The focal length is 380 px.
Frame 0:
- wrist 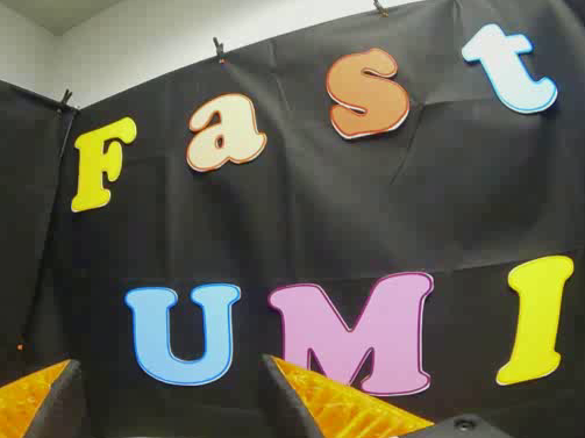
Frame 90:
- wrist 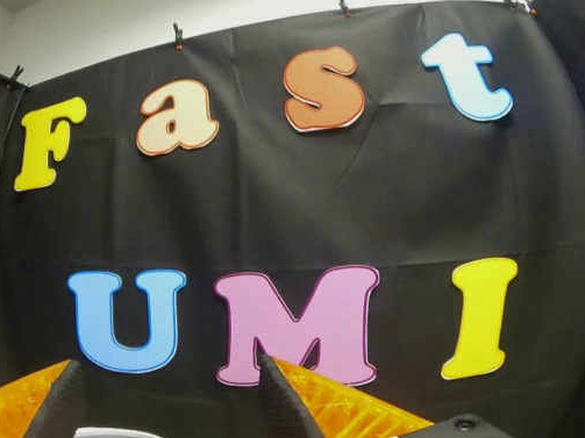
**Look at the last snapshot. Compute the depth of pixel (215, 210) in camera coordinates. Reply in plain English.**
It's about 87.0 cm away.

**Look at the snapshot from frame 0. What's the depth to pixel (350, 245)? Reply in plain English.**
Depth: 84.0 cm.

